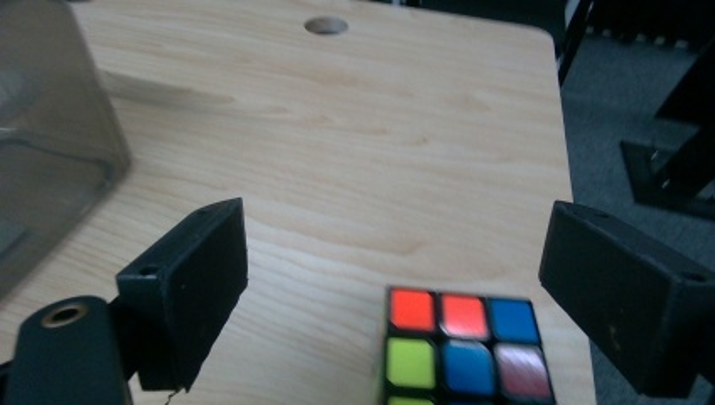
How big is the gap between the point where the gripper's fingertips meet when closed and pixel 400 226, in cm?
11.9

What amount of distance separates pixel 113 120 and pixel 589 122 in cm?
153.9

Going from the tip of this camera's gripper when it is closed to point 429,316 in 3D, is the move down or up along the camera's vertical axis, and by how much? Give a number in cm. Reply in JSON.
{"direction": "down", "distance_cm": 3.5}

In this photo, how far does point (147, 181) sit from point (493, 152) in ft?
0.817

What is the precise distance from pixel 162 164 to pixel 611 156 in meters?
1.405

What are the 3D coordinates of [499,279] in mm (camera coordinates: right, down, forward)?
(81, 44, 207)

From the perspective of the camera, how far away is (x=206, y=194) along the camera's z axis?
0.792 ft

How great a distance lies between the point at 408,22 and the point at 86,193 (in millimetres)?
367

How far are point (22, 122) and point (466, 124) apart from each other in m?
0.282

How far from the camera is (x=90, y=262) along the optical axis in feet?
0.674

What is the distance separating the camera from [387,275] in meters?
0.206

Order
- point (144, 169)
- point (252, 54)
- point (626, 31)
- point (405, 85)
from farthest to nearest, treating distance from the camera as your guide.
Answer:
point (626, 31), point (252, 54), point (405, 85), point (144, 169)

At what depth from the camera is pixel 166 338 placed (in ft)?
0.201

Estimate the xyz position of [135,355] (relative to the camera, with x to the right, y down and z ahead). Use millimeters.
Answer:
(-37, 26, 61)

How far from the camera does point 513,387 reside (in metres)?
0.117

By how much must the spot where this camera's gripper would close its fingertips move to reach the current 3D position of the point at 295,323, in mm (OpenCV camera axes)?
(-40, 55, 74)

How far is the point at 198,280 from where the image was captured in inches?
2.67

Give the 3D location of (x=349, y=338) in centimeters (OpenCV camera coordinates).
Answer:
(-0.3, 6.8, 18.3)

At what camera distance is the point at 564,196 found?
25.1 cm

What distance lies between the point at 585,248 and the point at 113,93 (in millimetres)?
366

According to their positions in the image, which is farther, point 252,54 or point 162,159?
point 252,54

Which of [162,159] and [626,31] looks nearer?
[162,159]

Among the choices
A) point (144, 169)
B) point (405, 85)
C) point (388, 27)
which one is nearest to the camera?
point (144, 169)

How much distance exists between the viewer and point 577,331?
0.620 feet

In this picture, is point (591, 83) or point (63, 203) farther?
point (591, 83)

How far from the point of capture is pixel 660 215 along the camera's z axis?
1.067 meters

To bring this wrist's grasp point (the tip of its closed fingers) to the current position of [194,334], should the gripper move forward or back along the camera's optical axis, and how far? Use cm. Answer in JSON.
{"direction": "back", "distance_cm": 4.5}
